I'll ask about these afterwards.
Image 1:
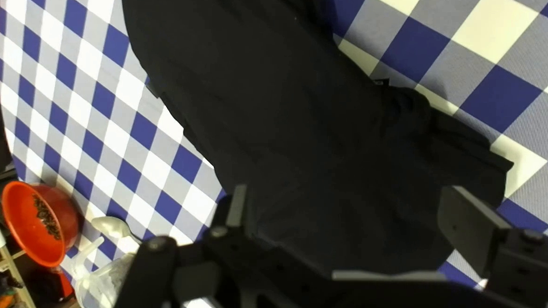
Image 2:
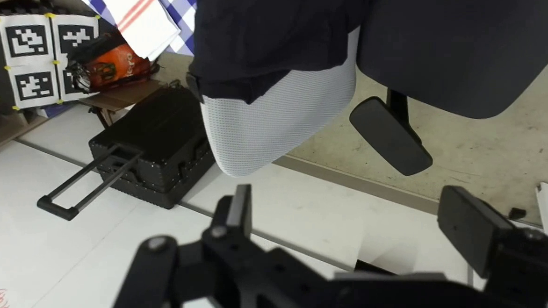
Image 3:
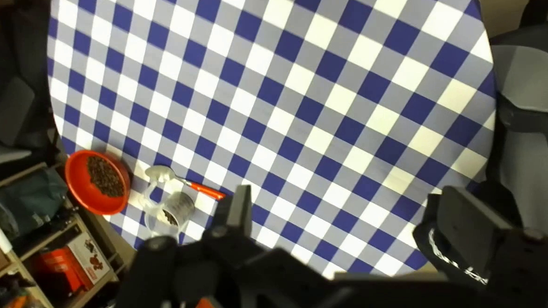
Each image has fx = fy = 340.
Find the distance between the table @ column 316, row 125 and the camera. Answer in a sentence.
The camera is separated from the table @ column 316, row 125 by 65.6 cm.

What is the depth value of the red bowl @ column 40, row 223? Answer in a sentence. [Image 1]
The z-distance from the camera to the red bowl @ column 40, row 223 is 68.6 cm.

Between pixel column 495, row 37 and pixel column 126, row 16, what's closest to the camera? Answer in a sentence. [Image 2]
The nearer to the camera, of pixel column 495, row 37 and pixel column 126, row 16, is pixel column 495, row 37.

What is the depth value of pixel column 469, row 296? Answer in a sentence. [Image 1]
The picture puts pixel column 469, row 296 at a depth of 8.9 cm.

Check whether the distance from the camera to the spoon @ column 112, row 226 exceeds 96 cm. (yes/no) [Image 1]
no

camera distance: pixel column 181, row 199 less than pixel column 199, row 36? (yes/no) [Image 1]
no

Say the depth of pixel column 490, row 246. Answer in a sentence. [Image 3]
The estimated depth of pixel column 490, row 246 from the camera is 12.4 cm.

